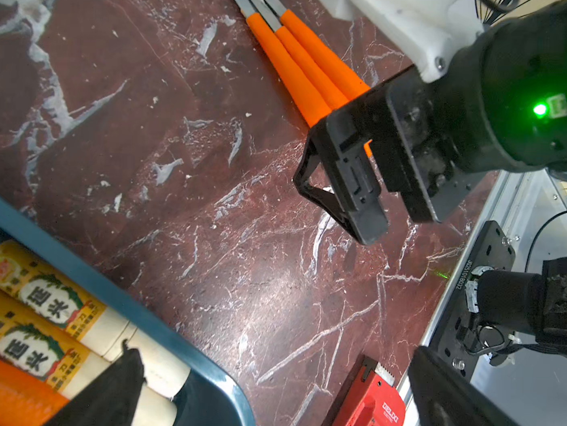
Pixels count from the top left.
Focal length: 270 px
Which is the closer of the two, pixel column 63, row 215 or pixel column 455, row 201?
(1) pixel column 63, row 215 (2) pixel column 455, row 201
2
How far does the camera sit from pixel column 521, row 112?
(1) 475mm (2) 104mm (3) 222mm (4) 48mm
2
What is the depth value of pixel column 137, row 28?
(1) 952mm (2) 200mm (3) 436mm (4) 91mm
2
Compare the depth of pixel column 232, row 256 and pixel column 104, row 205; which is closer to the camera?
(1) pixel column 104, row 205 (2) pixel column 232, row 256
1
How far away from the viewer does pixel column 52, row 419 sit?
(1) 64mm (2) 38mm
1
